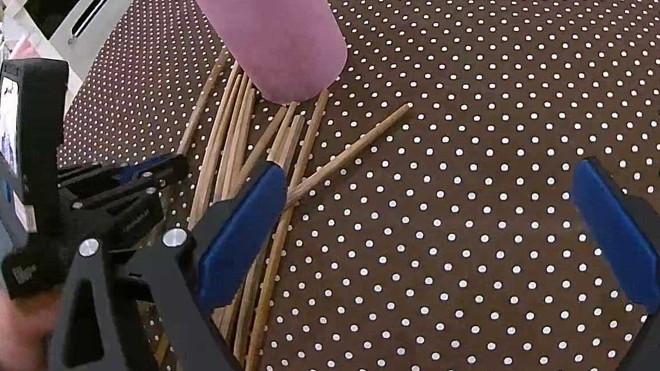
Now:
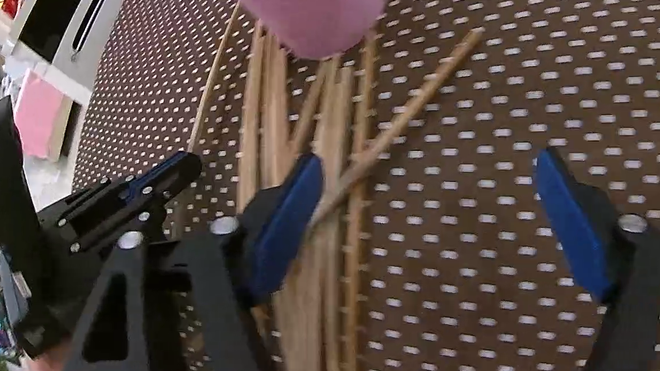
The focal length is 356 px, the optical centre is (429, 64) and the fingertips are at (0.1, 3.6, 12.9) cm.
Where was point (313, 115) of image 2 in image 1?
[265, 149]
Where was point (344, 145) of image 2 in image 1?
[285, 178]
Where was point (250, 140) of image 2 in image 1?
[211, 158]
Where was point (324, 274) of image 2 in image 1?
[247, 279]
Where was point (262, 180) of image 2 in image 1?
[214, 194]
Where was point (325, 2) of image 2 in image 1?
[292, 60]
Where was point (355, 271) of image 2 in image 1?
[270, 281]
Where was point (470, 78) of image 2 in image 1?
[394, 143]
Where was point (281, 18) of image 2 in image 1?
[253, 66]
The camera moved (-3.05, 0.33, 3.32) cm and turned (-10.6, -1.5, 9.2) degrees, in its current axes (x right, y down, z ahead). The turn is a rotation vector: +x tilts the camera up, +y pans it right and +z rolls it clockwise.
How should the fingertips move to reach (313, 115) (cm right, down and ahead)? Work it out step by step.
Same point in image 1: (265, 149)
Lens distortion: too large to triangulate
Depth ≈ 19.5 cm
Right of the camera ≈ -6.6 cm
Down from the camera ≈ 3.0 cm
Offset = (right, down, depth) − fingertips = (-6.6, 3.0, 19.5) − (0.1, 3.6, 12.9) = (-6.7, -0.6, 6.6) cm
Between the fingers? no
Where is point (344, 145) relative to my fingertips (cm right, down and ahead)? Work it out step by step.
Same point in image 1: (285, 178)
Lens distortion: too large to triangulate
Depth ≈ 18.2 cm
Right of the camera ≈ -4.5 cm
Down from the camera ≈ 4.3 cm
Offset = (right, down, depth) − fingertips = (-4.5, 4.3, 18.2) − (0.1, 3.6, 12.9) = (-4.6, 0.7, 5.3) cm
Between the fingers? no
